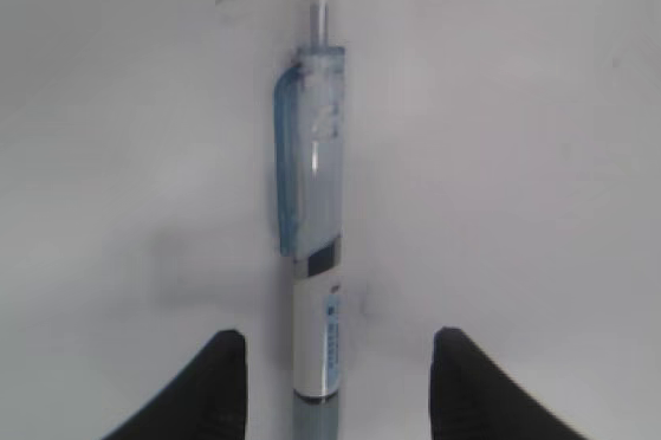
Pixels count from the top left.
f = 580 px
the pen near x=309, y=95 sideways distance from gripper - 0.007 meters to the left
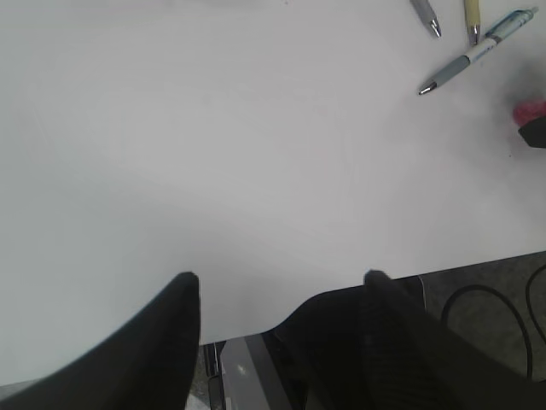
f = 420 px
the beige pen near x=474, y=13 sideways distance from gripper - 0.181 meters to the right
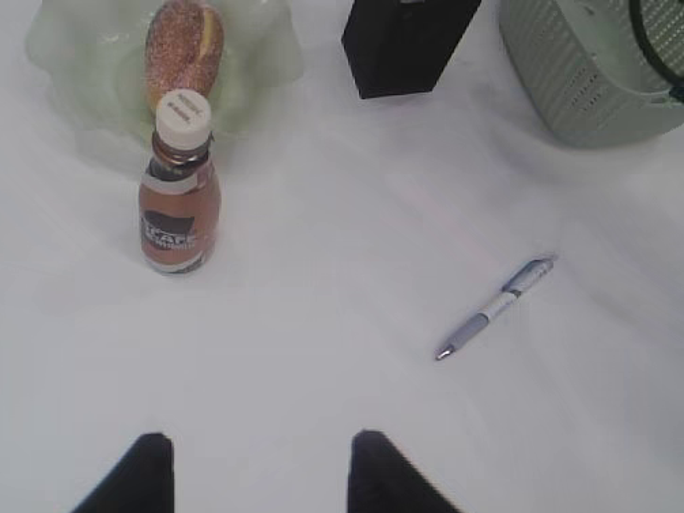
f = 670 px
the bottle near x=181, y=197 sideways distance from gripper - 0.048 meters to the left
